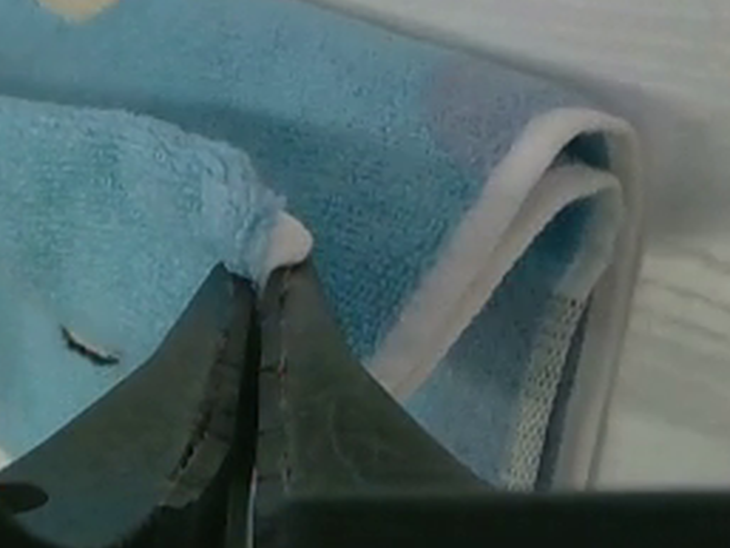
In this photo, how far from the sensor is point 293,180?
19.7 centimetres

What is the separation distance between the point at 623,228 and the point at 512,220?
0.03 meters

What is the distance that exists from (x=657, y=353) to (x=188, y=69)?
0.11 m

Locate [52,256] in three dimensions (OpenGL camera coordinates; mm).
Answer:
(-52, 3, -184)

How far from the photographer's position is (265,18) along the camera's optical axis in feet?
0.73

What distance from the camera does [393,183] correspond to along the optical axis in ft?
0.61

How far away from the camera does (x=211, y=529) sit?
4.1cm

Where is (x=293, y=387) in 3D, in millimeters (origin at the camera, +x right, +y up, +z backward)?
(-6, -9, -97)

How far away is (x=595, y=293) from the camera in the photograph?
0.648ft

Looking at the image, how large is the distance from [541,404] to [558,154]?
48 millimetres

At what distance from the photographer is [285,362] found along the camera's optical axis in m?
0.10

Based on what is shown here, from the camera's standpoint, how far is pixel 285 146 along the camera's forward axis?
0.666 ft

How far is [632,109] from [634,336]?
0.04 meters

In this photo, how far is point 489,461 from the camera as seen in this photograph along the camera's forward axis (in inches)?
8.36

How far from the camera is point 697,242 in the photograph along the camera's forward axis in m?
0.20

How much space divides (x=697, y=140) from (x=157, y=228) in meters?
0.09

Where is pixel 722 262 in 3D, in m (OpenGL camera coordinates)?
(0.060, 0.002, -0.193)
